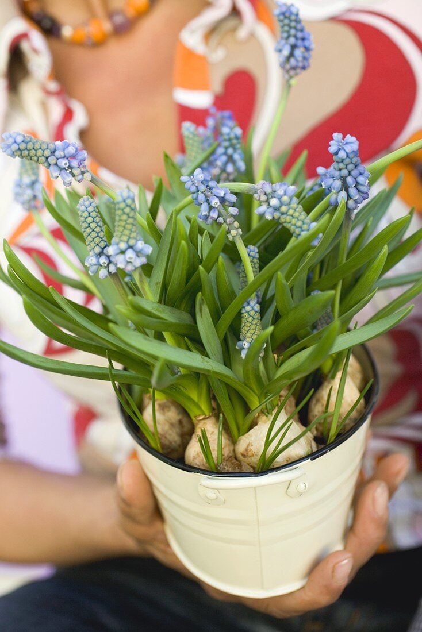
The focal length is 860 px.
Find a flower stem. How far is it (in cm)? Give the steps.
Location: (271, 143)
Edge pixels: (252, 227), (287, 81)
Span in pixels = √((287 − 252)² + (227 − 81)²) = 150 px
Physical span ≈ 8.0 cm
Depth = focal length × physical span / span in pixels = 860 × 8.0 / 150 = 45.9 cm
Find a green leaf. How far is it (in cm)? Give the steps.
Location: (182, 359)
Edge pixels: (110, 326), (254, 398)
Span in pixels = √((254 − 110)² + (398 − 326)²) = 161 px
Physical span ≈ 7.1 cm
Depth = focal length × physical span / span in pixels = 860 × 7.1 / 161 = 37.9 cm
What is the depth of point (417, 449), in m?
0.642
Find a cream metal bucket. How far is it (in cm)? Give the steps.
Location: (261, 511)
Edge pixels: (170, 543), (358, 473)
Span in pixels = √((358 − 170)² + (543 − 473)²) = 201 px
Physical span ≈ 10.5 cm
Depth = focal length × physical span / span in pixels = 860 × 10.5 / 201 = 44.9 cm
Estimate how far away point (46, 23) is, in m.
0.683
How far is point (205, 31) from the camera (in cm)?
64.2
